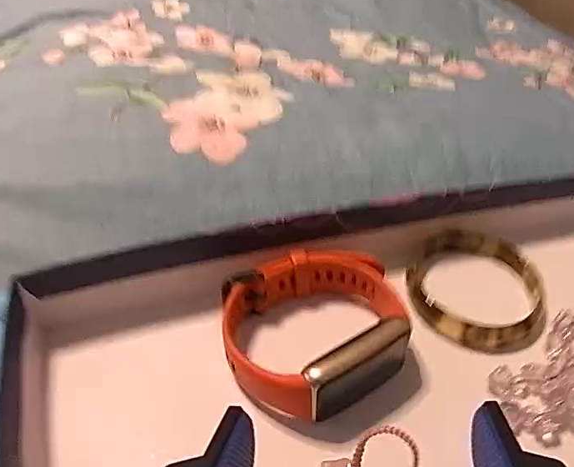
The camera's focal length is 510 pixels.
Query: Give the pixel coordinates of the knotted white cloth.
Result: knotted white cloth not visible
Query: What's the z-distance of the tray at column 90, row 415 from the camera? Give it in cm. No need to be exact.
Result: ~16cm
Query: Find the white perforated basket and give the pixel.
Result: not in frame
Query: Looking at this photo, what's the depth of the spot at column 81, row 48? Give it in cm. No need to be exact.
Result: ~50cm
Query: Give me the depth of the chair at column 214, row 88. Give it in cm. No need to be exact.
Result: no chair in this image
